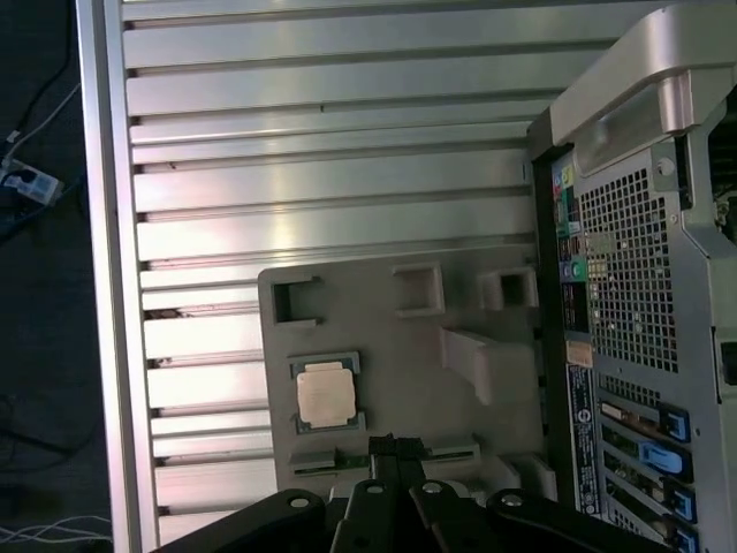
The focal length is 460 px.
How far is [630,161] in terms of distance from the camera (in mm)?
258

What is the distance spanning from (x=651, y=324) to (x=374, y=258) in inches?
7.68

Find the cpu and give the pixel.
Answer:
[323,396]

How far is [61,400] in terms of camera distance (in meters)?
1.167

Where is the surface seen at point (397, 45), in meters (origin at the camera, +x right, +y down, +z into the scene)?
(0.024, -0.196, 0.375)

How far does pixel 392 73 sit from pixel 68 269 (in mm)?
1133

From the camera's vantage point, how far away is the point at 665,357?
0.241m

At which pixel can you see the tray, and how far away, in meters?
(392,345), 0.365 meters

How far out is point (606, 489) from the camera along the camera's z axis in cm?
34.4

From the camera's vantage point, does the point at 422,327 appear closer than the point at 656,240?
No

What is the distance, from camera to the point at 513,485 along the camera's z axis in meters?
0.337

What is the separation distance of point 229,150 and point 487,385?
27.5cm

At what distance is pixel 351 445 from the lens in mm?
361

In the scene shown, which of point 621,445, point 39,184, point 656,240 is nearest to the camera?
point 656,240

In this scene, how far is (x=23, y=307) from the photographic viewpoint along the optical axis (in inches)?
45.79

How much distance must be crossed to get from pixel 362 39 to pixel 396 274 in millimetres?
197

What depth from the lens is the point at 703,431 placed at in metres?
0.216

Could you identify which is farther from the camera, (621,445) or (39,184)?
(39,184)

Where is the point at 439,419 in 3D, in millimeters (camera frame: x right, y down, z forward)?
(57, 110, 365)
